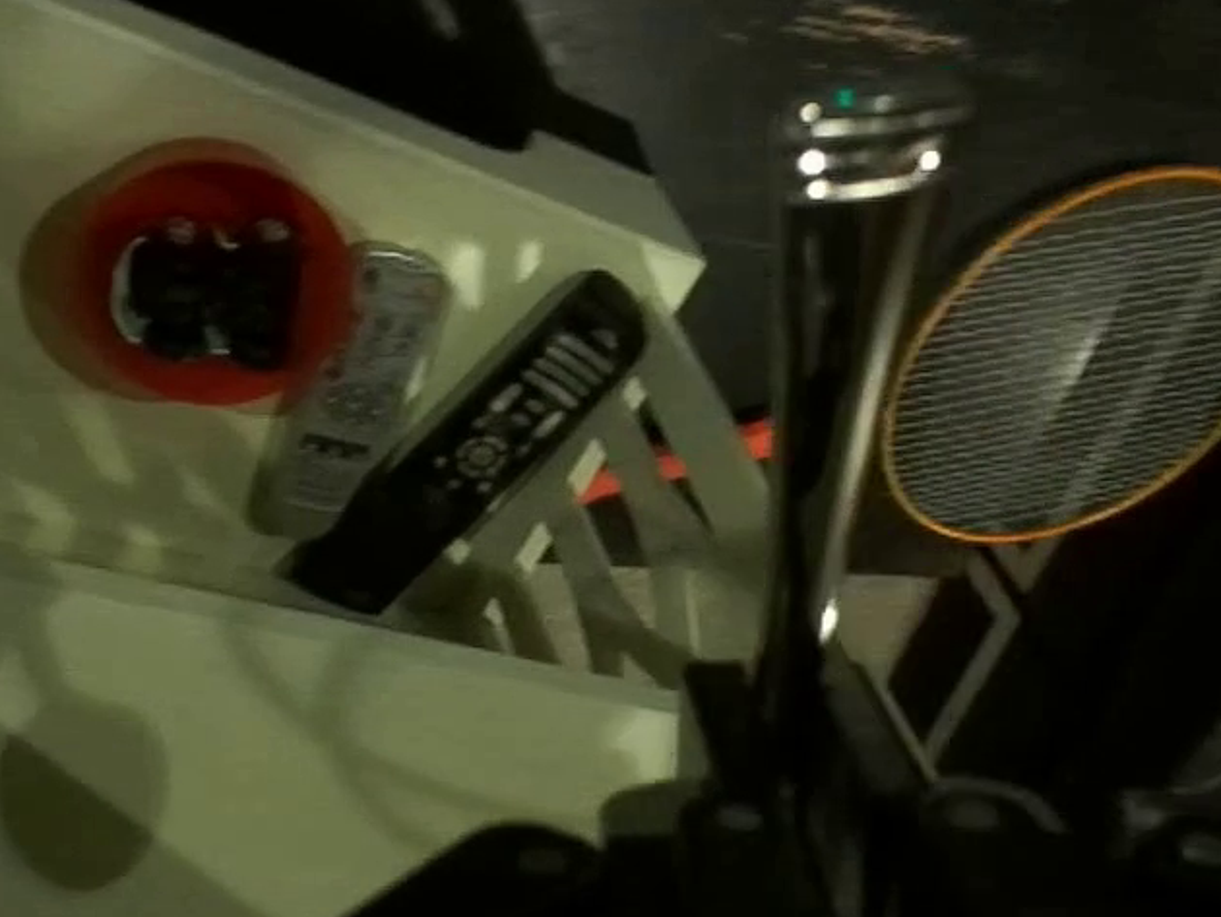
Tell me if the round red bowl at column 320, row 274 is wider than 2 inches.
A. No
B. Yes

B. Yes

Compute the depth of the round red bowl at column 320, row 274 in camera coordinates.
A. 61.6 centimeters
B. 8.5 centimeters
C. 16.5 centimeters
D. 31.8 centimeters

A. 61.6 centimeters

